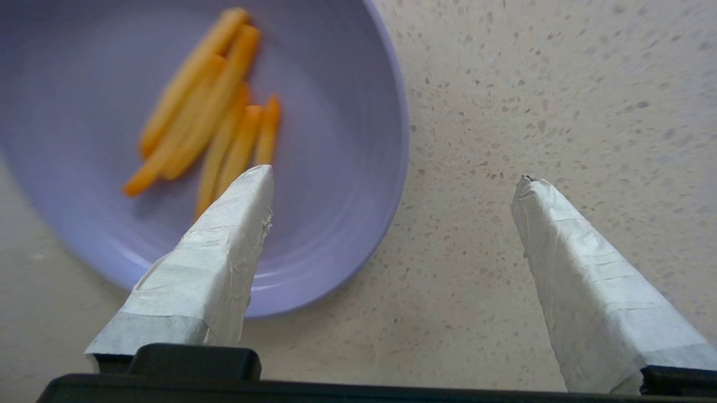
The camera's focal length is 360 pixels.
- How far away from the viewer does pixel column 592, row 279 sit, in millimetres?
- Around 84 mm.
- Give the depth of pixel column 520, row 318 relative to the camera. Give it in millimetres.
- Depth: 206 mm.
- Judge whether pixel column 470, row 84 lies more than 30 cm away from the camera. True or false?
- false
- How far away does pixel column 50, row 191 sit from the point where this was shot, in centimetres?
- Roughly 17.7 cm.
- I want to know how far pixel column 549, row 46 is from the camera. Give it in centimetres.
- Approximately 15.1 cm.
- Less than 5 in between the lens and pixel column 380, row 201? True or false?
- false
